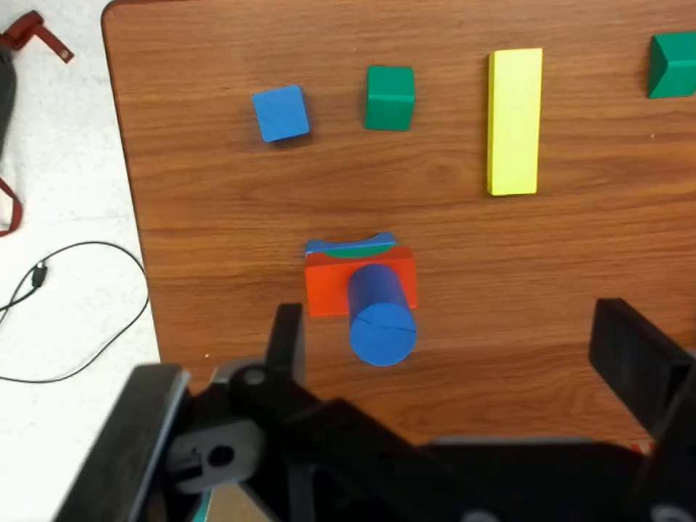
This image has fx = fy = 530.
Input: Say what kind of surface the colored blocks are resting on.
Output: They are on a brown tabletop with a wood-grain pattern.
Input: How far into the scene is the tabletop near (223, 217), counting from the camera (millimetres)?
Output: The depth is 364 mm.
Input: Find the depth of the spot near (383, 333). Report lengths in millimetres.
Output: I'd say 222 mm.
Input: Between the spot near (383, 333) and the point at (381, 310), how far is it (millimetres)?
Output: The distance is about 10 mm.
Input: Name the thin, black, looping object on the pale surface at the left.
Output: a cable
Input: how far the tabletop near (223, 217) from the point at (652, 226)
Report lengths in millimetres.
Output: Somewhere around 295 mm.
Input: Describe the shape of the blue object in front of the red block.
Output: It is a cylinder.
